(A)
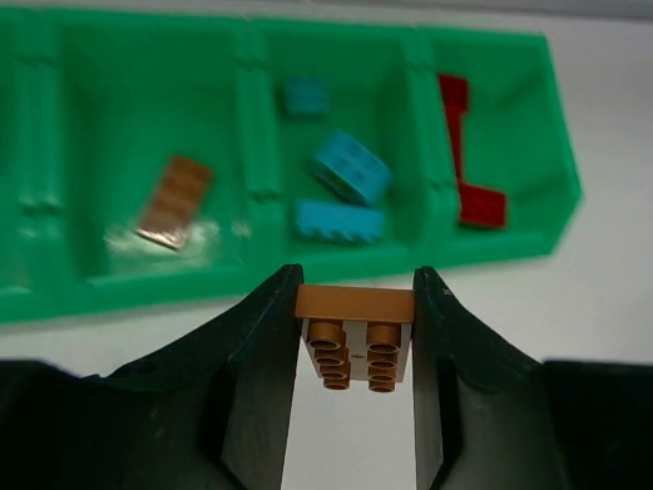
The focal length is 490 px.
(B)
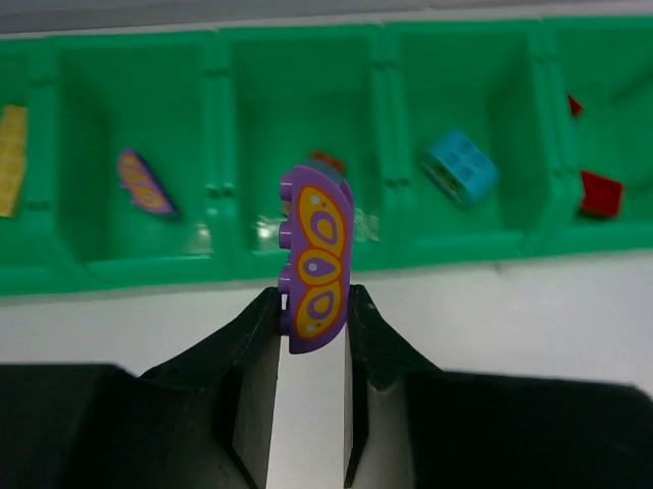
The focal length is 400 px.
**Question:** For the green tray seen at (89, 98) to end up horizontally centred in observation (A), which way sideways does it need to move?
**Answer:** right

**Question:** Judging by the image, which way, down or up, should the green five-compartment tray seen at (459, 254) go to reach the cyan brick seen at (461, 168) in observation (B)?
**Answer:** up

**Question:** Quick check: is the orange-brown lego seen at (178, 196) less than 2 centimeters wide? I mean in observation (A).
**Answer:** no

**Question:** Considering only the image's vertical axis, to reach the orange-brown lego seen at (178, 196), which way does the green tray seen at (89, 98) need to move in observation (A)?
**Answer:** down

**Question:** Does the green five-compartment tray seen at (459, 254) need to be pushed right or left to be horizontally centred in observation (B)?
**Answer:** left

